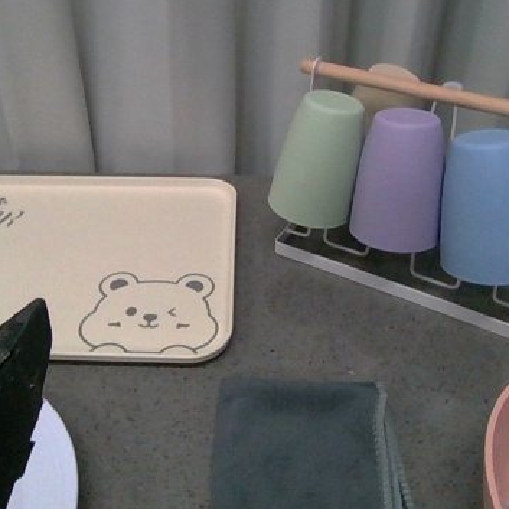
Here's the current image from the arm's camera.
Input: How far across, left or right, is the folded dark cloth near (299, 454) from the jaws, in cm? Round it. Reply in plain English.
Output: Measured sideways from the fingers, the position of the folded dark cloth is 4 cm to the right.
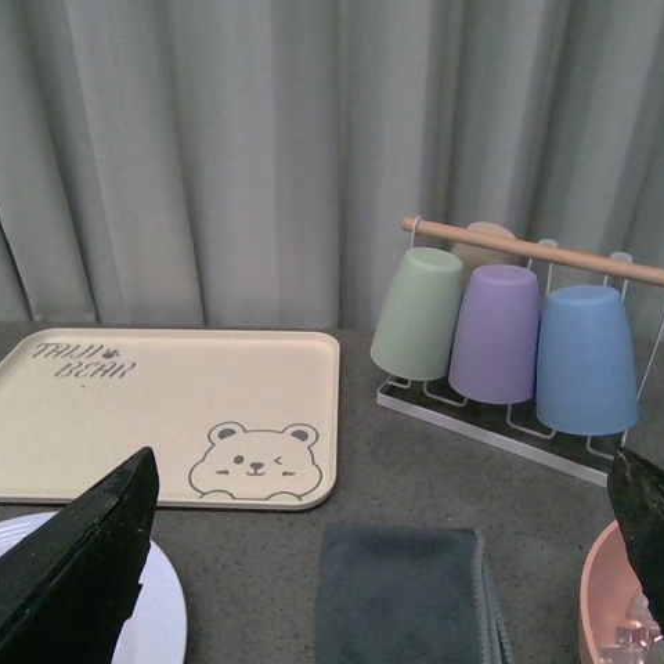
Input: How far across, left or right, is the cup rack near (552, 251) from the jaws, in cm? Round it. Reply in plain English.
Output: Measured sideways from the fingers, the position of the cup rack is 19 cm to the right.
